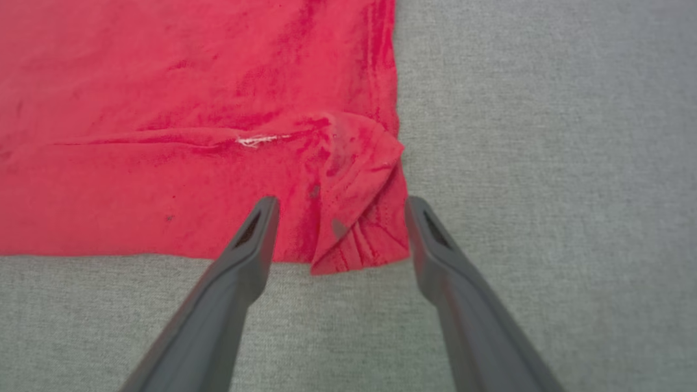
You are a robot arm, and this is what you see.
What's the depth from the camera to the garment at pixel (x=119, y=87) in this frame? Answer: 18.7 cm
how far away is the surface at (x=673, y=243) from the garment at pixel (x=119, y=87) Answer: 31.6 cm
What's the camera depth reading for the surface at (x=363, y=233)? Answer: 15.1 cm
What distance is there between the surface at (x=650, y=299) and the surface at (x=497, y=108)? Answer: 11.7 cm
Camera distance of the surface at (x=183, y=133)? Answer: 16.5 cm
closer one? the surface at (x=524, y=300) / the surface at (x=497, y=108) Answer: the surface at (x=524, y=300)
